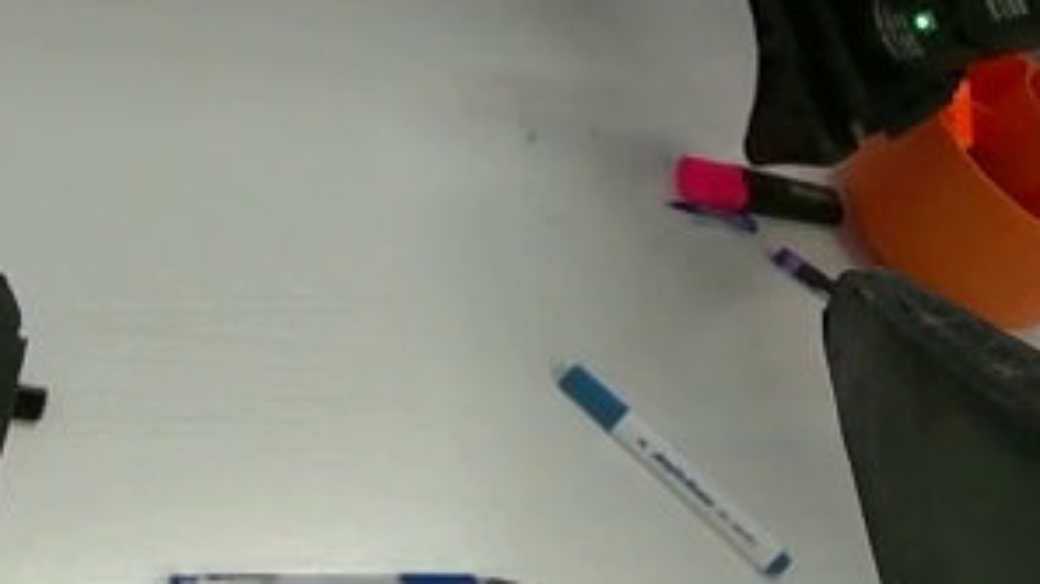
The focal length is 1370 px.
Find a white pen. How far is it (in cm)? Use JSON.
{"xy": [583, 386], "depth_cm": 58.6}
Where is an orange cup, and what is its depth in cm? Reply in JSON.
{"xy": [947, 215], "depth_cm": 69.4}
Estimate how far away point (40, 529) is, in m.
0.444
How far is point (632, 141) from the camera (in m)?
0.720
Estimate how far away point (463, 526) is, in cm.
51.9
